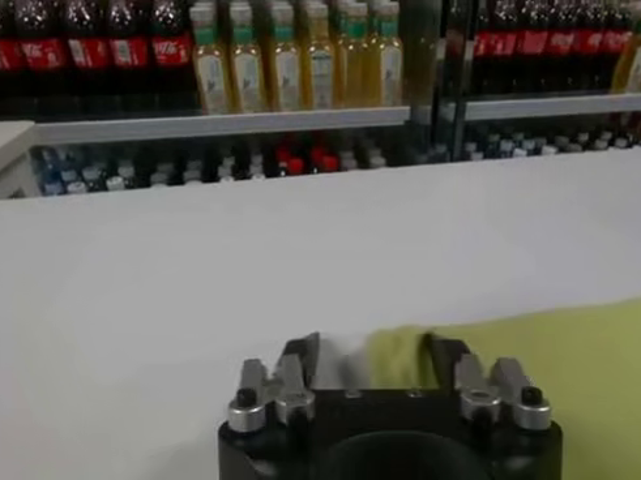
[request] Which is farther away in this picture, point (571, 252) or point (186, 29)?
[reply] point (186, 29)
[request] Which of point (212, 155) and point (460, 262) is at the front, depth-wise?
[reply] point (460, 262)
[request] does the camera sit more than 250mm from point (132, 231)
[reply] Yes.
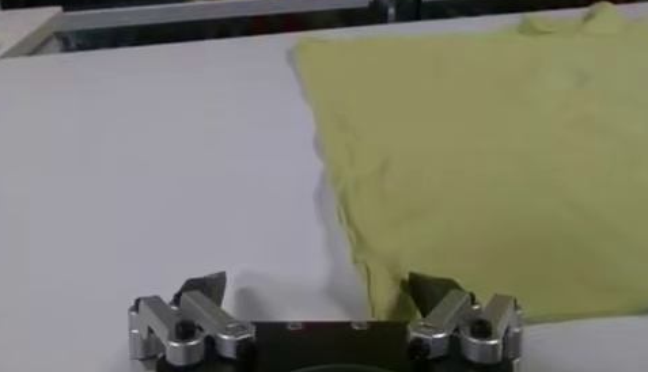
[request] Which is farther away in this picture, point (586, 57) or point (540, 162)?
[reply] point (586, 57)
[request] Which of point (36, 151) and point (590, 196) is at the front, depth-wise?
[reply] point (590, 196)
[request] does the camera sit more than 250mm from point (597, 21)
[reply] Yes.
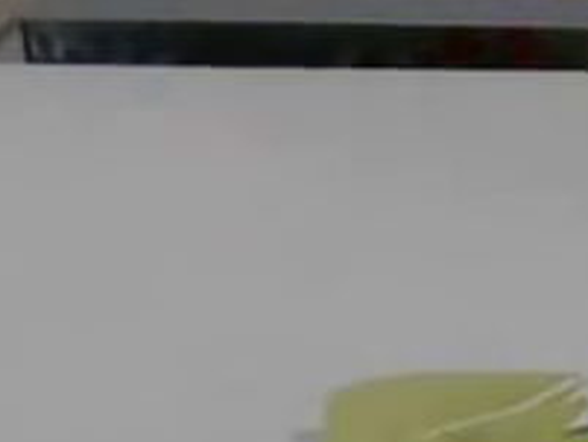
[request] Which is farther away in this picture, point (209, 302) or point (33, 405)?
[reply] point (209, 302)
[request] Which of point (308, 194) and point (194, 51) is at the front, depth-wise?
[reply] point (308, 194)
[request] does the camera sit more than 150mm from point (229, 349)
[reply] Yes.
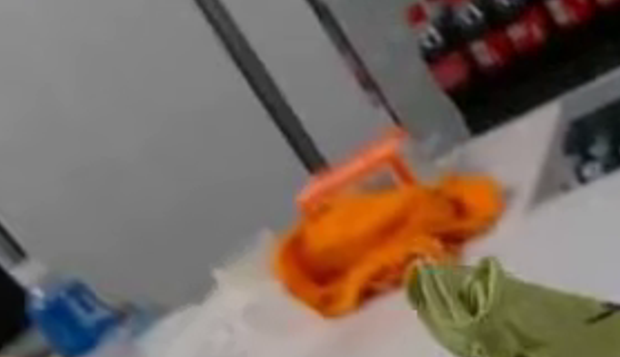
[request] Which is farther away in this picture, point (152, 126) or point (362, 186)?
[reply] point (152, 126)
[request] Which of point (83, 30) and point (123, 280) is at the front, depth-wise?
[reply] point (83, 30)
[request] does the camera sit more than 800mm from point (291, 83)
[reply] Yes.
